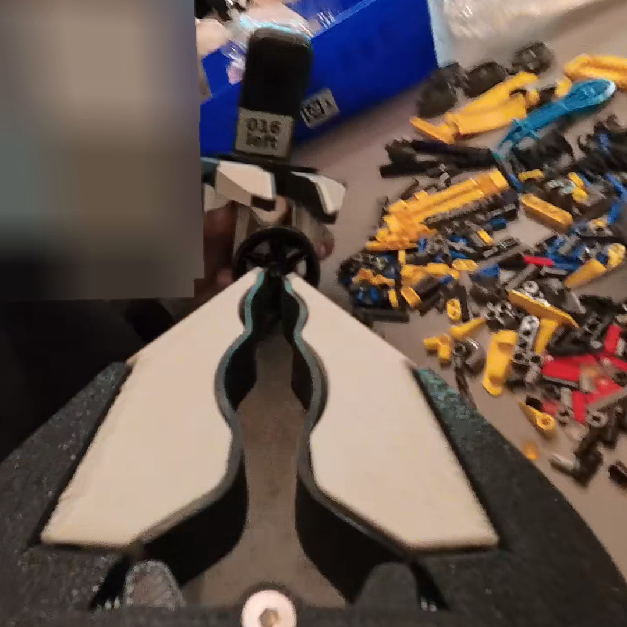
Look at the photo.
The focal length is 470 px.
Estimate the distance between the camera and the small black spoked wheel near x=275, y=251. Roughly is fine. 6 inches.
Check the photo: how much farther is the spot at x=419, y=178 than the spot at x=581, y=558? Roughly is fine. 14 inches.
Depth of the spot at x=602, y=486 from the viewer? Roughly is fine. 8 inches.
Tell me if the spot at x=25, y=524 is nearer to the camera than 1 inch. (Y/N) N.
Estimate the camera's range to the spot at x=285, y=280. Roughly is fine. 5 inches.
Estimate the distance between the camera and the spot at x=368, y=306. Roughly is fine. 13 inches.
